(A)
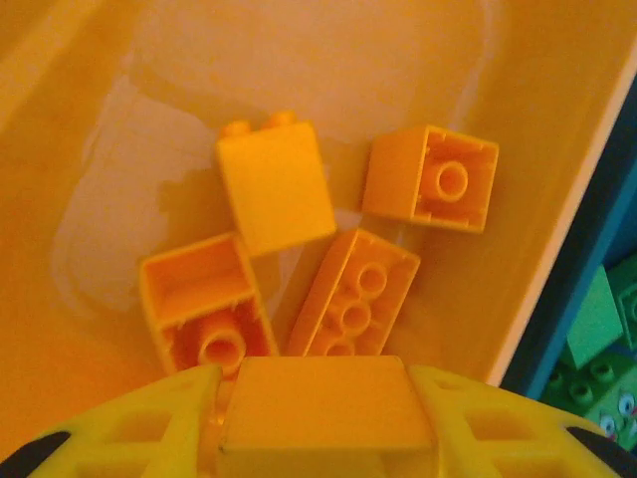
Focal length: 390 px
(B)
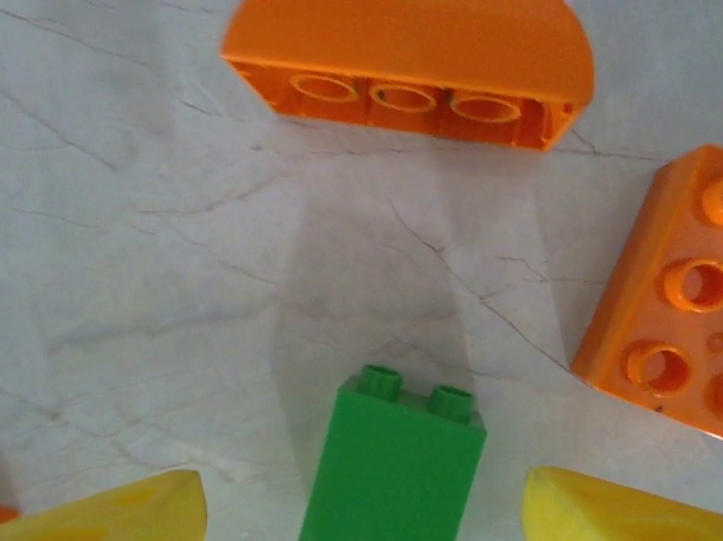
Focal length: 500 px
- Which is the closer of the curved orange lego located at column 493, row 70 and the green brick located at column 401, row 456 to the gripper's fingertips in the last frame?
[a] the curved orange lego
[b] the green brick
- b
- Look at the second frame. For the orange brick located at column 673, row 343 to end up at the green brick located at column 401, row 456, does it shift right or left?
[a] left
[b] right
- a
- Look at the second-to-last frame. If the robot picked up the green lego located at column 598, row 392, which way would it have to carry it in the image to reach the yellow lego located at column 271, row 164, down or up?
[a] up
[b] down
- a
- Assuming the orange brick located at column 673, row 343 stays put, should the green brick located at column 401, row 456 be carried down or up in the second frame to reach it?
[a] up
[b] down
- a
